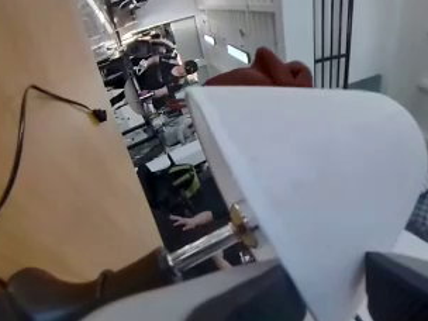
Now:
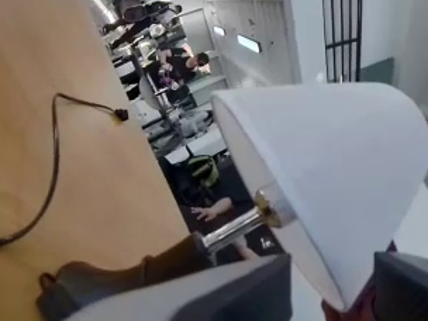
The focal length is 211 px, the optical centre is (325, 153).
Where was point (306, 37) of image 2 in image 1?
[295, 50]
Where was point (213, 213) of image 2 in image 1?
[192, 223]
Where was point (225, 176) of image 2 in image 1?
[206, 188]
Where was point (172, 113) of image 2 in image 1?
[156, 119]
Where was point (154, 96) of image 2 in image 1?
[138, 101]
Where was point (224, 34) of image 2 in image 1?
[214, 43]
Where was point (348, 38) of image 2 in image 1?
[337, 53]
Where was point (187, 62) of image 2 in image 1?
[175, 69]
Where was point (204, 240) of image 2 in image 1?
[171, 256]
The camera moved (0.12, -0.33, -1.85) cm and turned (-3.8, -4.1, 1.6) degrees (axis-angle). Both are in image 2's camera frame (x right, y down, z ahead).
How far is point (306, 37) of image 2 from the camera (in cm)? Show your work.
Match in image 1: (295, 50)
Lens distortion: too large to triangulate
Depth ≈ 254.8 cm
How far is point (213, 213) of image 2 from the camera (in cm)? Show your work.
Match in image 1: (192, 223)
Lens distortion: too large to triangulate
Depth ≈ 129.8 cm
